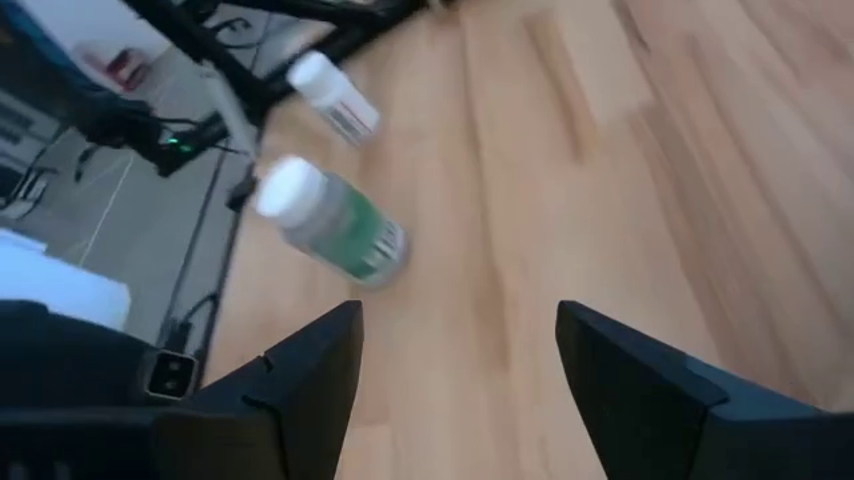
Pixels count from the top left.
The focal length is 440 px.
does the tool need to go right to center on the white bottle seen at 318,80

no

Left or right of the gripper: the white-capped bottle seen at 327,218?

left

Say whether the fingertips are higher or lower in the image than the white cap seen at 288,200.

lower

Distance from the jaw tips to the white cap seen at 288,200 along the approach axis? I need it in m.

~0.19 metres

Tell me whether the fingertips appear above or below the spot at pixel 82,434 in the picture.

above

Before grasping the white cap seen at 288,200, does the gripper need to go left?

yes

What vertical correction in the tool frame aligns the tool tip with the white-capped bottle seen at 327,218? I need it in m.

down: 0.04 metres

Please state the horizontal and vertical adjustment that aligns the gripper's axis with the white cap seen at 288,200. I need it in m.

left: 0.10 metres, down: 0.02 metres

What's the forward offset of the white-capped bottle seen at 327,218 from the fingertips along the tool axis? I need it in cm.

~20 centimetres

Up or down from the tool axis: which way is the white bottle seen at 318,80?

up

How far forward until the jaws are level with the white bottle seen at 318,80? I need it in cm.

~36 centimetres

